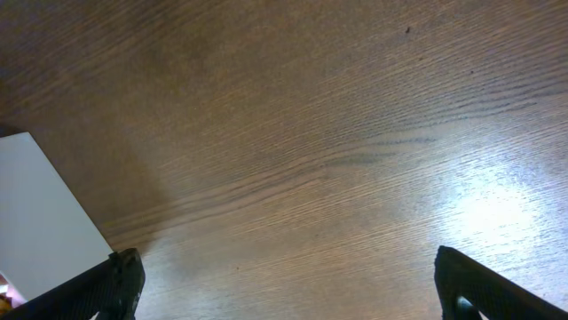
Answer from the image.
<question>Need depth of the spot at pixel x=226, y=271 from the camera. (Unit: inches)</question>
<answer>roughly 12.5 inches</answer>
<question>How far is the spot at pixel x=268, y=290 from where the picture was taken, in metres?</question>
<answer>roughly 0.318 metres</answer>
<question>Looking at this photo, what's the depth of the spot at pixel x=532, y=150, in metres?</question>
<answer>roughly 0.235 metres</answer>
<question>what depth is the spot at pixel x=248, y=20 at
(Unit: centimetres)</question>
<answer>roughly 23.3 centimetres</answer>
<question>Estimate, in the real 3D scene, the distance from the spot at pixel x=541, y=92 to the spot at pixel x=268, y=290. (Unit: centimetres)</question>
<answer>roughly 30.8 centimetres</answer>
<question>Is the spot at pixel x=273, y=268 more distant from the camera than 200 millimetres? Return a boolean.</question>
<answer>true</answer>
